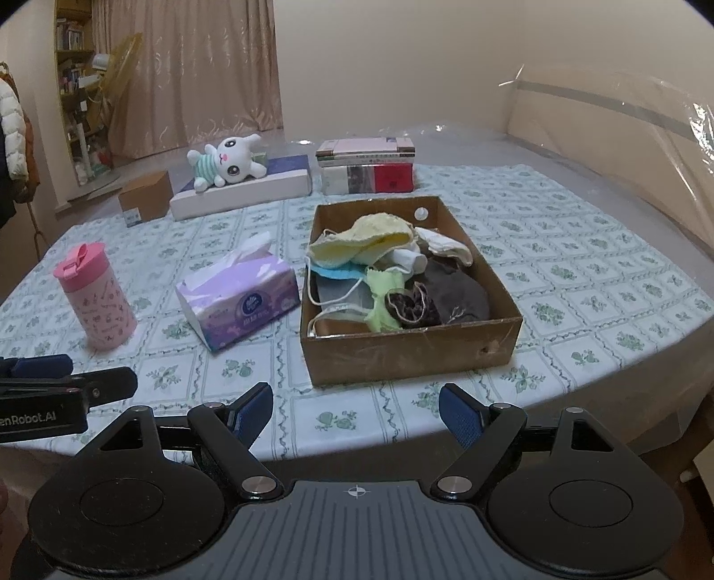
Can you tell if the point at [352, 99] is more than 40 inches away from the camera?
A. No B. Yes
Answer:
B. Yes
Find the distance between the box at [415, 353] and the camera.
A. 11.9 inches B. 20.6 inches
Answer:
A. 11.9 inches
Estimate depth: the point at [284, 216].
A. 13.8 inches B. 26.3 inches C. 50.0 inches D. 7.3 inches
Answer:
B. 26.3 inches
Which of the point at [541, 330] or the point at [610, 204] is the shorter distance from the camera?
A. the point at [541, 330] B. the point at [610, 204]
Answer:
A. the point at [541, 330]
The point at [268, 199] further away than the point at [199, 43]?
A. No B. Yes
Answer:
A. No
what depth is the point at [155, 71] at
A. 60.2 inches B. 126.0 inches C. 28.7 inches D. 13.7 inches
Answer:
A. 60.2 inches
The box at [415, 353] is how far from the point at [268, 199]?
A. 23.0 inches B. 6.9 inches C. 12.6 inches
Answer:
A. 23.0 inches
